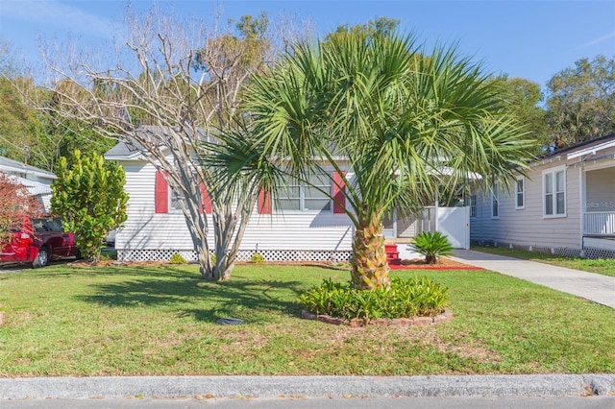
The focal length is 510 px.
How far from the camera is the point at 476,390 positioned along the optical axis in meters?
4.92

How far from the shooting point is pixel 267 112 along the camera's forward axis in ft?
21.4

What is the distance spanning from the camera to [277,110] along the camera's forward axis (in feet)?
21.2

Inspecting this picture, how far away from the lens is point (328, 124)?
22.7 ft

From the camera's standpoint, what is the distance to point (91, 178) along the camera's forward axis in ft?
48.8

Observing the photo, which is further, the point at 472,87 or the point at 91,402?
the point at 472,87

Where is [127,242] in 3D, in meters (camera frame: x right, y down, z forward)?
(-5.74, 1.21, 16.14)

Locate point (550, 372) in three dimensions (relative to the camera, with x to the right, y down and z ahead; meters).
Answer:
(2.47, 1.71, 5.16)

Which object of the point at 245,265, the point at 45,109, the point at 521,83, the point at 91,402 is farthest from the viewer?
the point at 521,83

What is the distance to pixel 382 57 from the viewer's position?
6.82 metres

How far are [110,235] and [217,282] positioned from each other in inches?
526

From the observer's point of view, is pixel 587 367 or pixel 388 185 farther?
pixel 388 185

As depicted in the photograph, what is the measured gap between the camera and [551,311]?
785cm

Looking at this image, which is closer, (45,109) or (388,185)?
(388,185)

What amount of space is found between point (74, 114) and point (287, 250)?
728 cm

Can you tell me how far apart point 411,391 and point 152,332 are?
3.48m

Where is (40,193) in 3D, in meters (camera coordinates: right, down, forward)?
(-11.77, -0.49, 22.36)

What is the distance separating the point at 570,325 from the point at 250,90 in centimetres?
544

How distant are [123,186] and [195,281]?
5.64 meters

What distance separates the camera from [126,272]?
13586mm

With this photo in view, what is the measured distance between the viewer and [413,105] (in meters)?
6.39

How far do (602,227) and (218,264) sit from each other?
12095 mm

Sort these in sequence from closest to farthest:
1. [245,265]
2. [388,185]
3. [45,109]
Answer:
[388,185] < [45,109] < [245,265]
